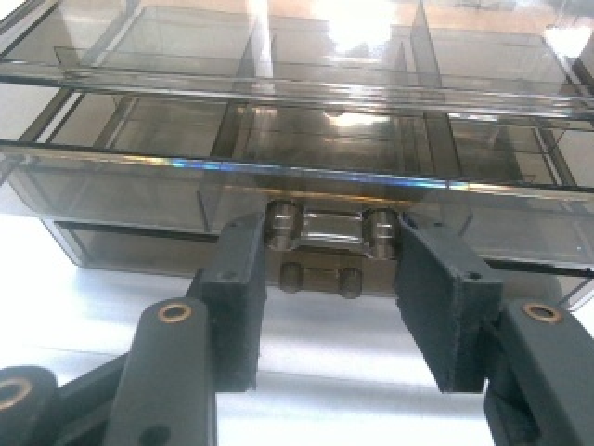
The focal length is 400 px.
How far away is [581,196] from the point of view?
0.083 metres

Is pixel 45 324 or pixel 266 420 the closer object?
pixel 266 420

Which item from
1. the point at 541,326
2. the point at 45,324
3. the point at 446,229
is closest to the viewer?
the point at 541,326

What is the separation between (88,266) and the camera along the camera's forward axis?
0.192m

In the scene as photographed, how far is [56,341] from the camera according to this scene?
0.565 ft

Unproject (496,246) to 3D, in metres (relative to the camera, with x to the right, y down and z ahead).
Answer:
(0.047, 0.006, 0.096)

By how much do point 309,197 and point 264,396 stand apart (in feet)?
0.347

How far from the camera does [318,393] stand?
0.533 ft

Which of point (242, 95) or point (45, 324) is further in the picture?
point (45, 324)

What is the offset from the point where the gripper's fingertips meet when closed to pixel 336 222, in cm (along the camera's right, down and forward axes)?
(0.0, -0.7, -2.0)

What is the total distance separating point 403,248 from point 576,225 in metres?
0.039

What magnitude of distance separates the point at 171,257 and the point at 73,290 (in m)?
0.053

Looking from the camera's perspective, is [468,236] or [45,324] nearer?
[468,236]

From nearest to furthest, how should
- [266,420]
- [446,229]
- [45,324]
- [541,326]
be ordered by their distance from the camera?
[541,326], [446,229], [266,420], [45,324]

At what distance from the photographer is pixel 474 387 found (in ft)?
0.252

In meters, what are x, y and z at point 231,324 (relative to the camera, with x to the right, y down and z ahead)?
(-0.012, 0.019, 0.074)

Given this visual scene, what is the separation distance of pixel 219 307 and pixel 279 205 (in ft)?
0.087

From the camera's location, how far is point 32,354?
169 mm

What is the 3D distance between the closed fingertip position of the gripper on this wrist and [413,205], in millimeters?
31

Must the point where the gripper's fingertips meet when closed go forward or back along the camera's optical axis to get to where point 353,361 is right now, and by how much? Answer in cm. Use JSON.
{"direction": "forward", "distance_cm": 5.9}

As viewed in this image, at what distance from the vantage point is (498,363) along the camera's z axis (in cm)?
7.0

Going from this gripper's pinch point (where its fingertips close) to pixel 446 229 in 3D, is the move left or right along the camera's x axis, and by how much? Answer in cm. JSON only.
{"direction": "right", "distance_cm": 2.4}

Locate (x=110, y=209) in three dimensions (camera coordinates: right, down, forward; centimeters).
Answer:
(-4.5, -0.3, 9.6)

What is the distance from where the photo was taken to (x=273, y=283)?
18.5cm

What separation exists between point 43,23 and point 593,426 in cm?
17.7

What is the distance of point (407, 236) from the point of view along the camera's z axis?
87 mm

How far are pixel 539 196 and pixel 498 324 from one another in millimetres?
31
